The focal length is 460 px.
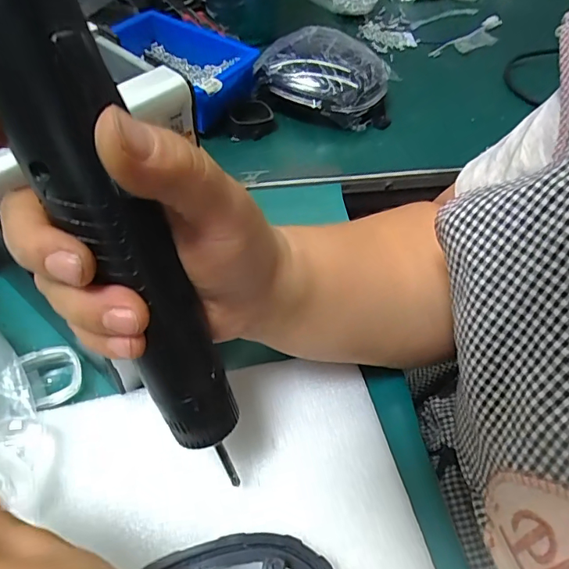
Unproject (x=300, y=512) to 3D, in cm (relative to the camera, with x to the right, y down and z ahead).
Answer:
(0.9, 12.6, 25.3)

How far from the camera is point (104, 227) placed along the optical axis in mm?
157

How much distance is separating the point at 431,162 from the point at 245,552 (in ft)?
1.270

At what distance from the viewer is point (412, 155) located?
18.29 inches

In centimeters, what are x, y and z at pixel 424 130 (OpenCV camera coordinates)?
(15.1, -16.6, 49.5)

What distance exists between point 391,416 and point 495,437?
0.295ft

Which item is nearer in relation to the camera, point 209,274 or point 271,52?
point 209,274

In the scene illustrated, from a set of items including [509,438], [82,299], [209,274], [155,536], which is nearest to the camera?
[82,299]

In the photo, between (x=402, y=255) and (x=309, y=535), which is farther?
(x=402, y=255)

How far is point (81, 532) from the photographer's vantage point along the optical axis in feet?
0.780

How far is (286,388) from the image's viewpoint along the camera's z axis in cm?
29.1

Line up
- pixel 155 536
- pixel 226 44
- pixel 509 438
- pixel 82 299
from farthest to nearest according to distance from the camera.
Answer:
pixel 226 44, pixel 155 536, pixel 509 438, pixel 82 299

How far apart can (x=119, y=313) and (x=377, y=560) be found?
19.1cm

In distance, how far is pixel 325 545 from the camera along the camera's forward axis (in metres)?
0.244

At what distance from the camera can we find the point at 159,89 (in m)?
0.261

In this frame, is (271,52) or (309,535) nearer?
(309,535)

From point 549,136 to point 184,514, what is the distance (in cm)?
28.9

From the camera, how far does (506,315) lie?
20.9cm

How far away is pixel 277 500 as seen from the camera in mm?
255

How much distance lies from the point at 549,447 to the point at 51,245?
0.207 m

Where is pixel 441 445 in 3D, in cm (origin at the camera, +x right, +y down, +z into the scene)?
(10.8, 11.0, 31.2)

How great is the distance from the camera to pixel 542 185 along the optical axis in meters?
0.206
